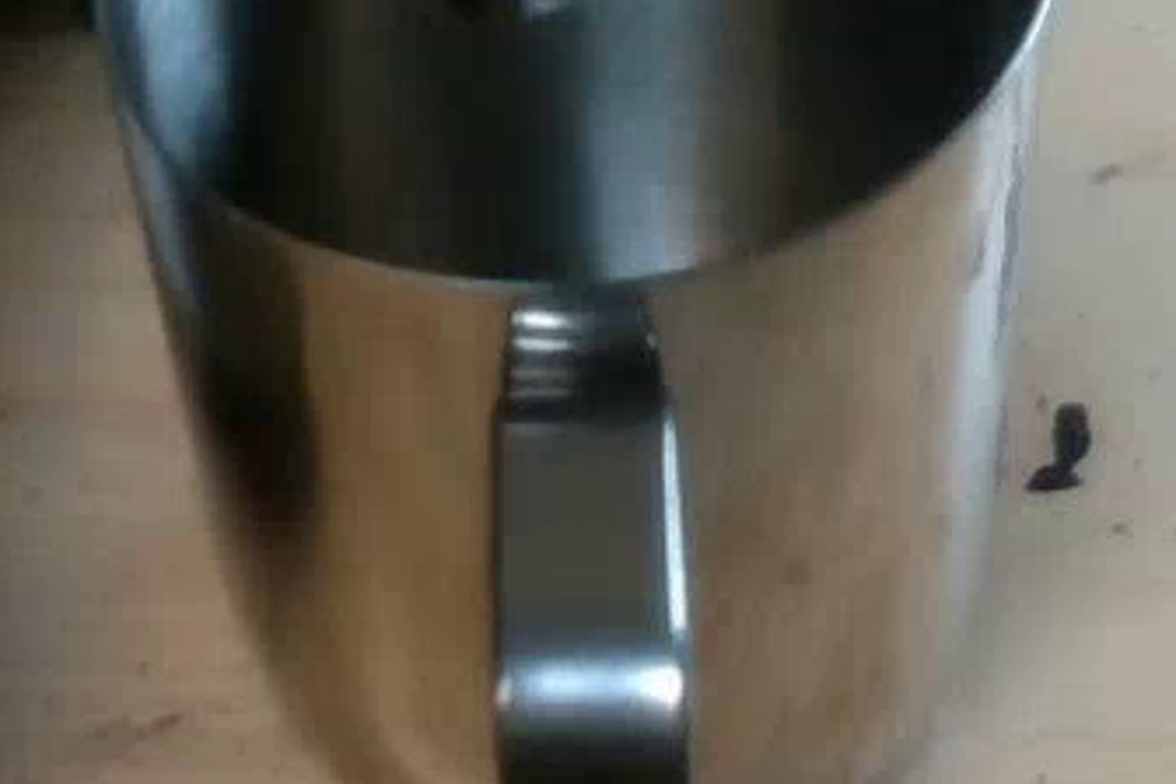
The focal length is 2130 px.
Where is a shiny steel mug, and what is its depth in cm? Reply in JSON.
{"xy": [579, 141], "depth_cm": 21.9}
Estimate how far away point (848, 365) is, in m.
0.159
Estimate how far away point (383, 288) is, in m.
0.150
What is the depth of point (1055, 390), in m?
0.252
